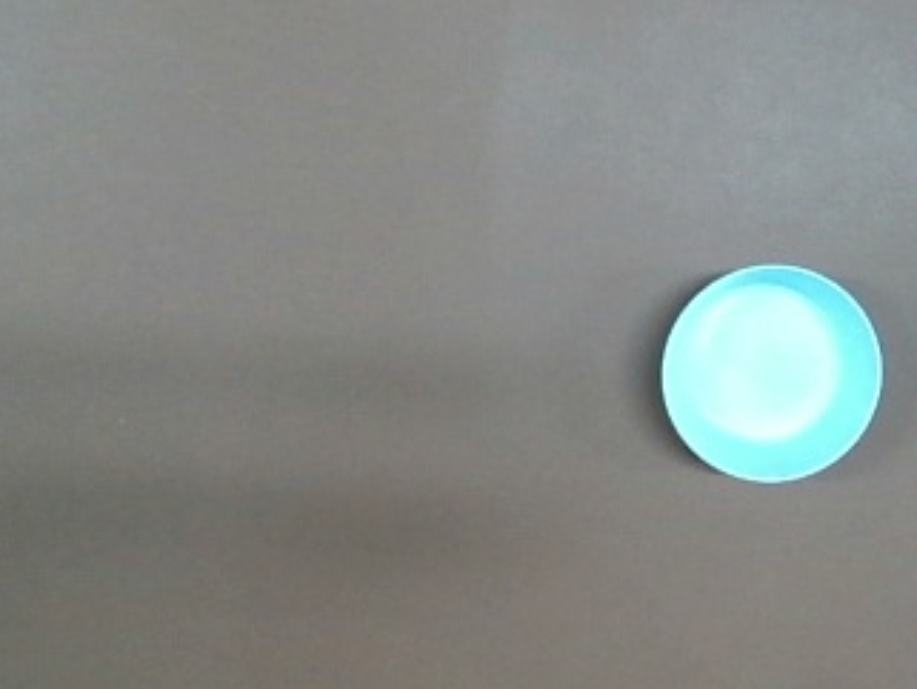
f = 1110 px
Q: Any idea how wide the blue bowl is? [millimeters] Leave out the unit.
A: 120
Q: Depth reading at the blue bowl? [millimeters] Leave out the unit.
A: 626
